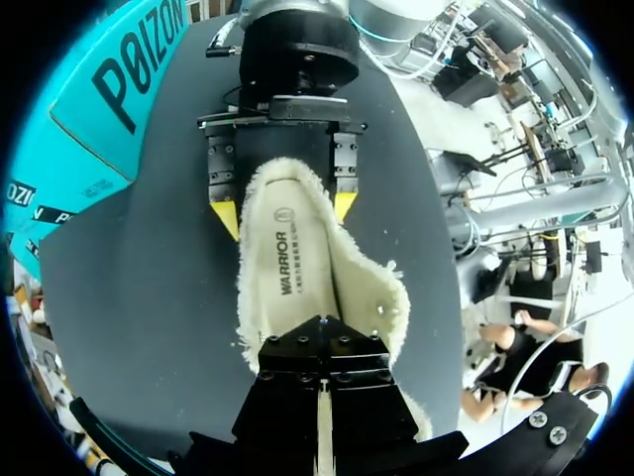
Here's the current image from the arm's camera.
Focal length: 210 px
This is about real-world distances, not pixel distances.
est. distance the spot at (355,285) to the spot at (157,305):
18.9 centimeters.
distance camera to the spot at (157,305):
15.2 centimeters.
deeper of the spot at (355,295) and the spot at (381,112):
The spot at (381,112).
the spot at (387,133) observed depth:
24.8 centimeters.
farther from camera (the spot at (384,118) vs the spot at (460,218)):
The spot at (460,218).
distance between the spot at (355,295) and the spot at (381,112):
25.8 centimeters.
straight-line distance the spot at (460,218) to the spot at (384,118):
80.6 centimeters.
